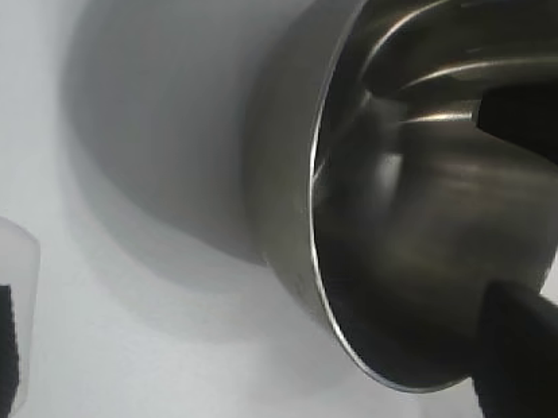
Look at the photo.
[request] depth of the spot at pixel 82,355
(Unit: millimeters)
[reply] Its depth is about 302 millimeters.
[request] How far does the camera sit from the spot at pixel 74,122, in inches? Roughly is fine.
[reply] The depth is 11 inches.
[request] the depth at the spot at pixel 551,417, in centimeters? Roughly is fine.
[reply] Its depth is about 10 centimeters.
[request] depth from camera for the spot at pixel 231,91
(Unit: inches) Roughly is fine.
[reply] That's 13 inches.
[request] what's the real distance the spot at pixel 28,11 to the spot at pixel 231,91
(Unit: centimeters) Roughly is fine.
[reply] Close to 10 centimeters.
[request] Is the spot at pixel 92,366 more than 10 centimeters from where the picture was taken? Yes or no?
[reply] yes
